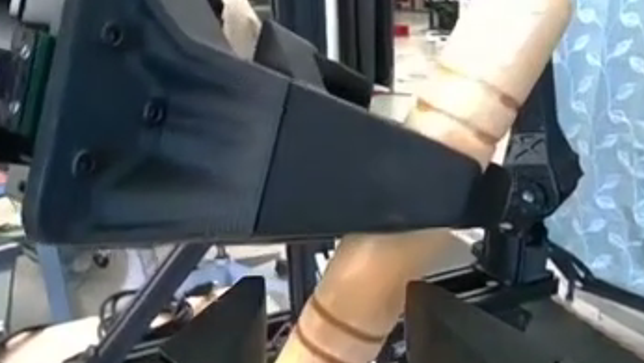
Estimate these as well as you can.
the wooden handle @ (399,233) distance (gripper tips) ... 0.019 meters.
